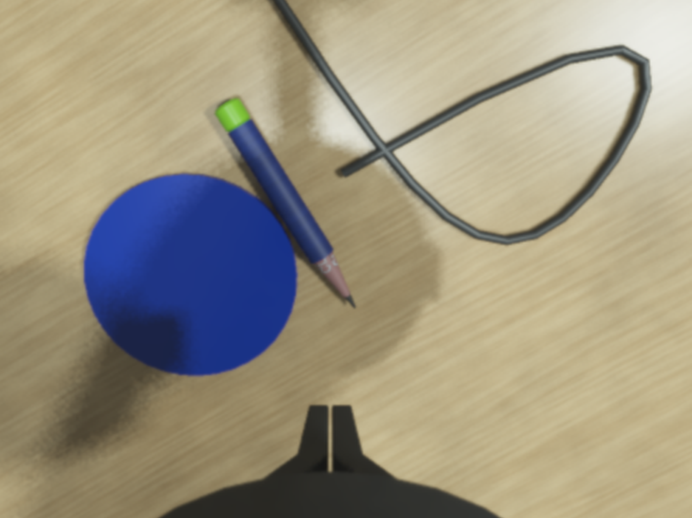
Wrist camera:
Going 6.5 inches along the direction the fingers point: short of the pen still? Return a boolean.
Answer: false
Aligning with the coaster at (191, 275). Lateral correction? Vertical correction?
Answer: 2.2 inches to the left, 0.5 inches up
gripper to the pen: go left or go right?
Answer: left
Before grasping pixel (390, 221), does the gripper need to go left? Return a boolean.
Answer: false
Would you say pixel (537, 476) is less than 4 inches from the gripper's fingertips? Return a boolean.
Answer: false
I want to know how far the coaster at (191, 275) is from the camera.
Answer: ~9.1 inches
